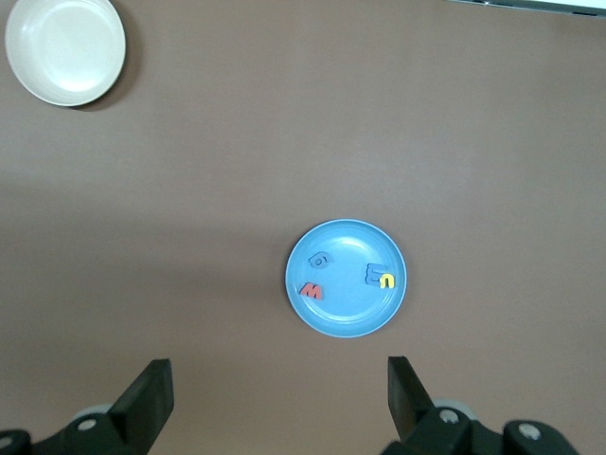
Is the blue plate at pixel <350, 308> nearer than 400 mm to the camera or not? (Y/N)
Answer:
N
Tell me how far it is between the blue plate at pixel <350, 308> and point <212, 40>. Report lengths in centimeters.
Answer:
~50.2 cm
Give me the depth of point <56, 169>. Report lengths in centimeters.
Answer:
~63.2 cm
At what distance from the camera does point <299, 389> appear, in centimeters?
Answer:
~64.3 cm
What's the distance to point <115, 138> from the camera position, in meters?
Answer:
~0.623 m
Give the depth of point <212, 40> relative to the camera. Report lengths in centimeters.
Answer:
~60.2 cm
